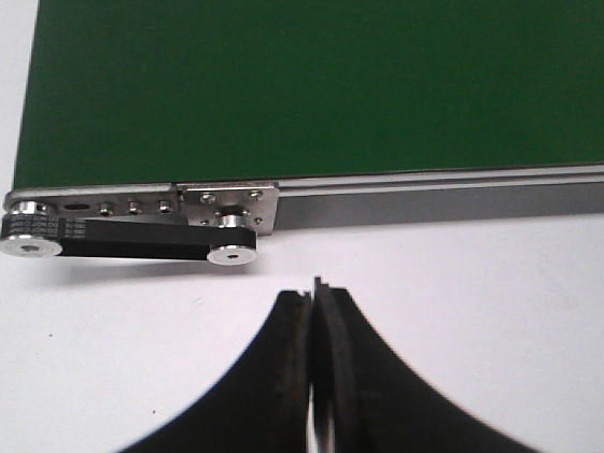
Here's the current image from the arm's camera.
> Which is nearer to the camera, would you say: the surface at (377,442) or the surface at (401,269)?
surface at (377,442)
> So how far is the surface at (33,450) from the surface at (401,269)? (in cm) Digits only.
22.5
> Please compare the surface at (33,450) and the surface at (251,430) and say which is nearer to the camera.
surface at (251,430)
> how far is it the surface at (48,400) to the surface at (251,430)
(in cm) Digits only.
26.6
